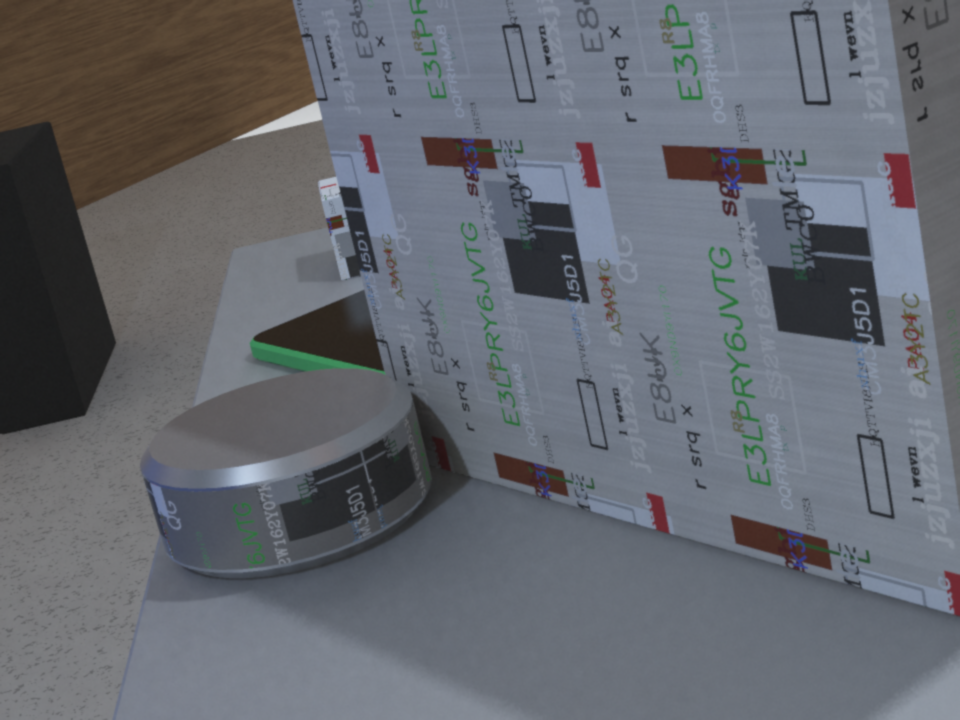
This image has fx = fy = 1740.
Could you work out the distance between the can at (287, 473) and the point at (905, 599) (metres)? Digits only.
Answer:
0.176
What depth does the camera see the can at (287, 473) at (metres)? Digits only.
Answer:
0.490
Looking at this photo, is the point at (181, 552) farther from the camera than the point at (661, 705)? Yes or no?
Answer:
yes
